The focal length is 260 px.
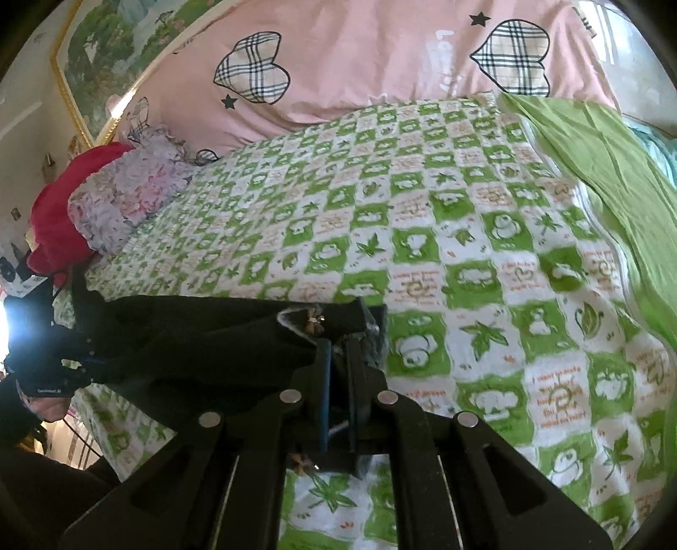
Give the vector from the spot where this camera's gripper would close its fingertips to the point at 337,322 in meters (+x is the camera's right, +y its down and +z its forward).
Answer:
(0.000, -0.013, 0.012)

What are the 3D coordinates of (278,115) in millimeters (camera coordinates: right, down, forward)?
(-130, -366, 490)

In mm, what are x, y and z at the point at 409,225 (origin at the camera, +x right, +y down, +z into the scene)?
(65, -47, 222)

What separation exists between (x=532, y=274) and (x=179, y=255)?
47.5cm

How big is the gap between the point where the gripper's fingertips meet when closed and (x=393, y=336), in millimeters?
43

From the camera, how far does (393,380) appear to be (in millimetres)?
135

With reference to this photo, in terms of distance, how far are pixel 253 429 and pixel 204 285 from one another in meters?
0.276

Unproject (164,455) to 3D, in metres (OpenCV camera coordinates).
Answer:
(-0.047, 0.048, 0.047)

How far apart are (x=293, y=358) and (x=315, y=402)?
0.178 ft

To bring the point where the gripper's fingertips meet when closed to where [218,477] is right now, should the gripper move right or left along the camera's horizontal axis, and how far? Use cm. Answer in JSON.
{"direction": "left", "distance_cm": 3.4}

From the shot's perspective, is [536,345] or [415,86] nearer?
[536,345]

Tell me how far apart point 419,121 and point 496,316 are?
374 mm

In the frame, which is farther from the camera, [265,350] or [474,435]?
[265,350]

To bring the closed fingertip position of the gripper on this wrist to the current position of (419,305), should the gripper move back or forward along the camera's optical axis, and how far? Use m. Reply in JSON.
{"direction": "forward", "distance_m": 0.036}

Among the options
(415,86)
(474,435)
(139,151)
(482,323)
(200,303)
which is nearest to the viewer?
(474,435)

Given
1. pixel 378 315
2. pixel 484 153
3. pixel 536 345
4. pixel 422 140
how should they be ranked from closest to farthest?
pixel 536 345 → pixel 378 315 → pixel 484 153 → pixel 422 140

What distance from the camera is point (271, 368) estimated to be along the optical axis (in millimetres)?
133

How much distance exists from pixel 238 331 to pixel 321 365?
0.078 metres

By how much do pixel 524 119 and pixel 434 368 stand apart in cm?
38.2

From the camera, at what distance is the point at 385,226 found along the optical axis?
0.766 feet

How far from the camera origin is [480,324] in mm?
138

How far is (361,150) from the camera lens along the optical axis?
1.227 ft

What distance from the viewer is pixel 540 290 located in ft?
0.440

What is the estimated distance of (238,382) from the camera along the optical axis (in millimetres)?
137

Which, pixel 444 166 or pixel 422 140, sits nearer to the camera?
pixel 444 166

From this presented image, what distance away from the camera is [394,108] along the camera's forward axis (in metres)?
0.416

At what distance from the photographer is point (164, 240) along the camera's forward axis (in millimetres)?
465
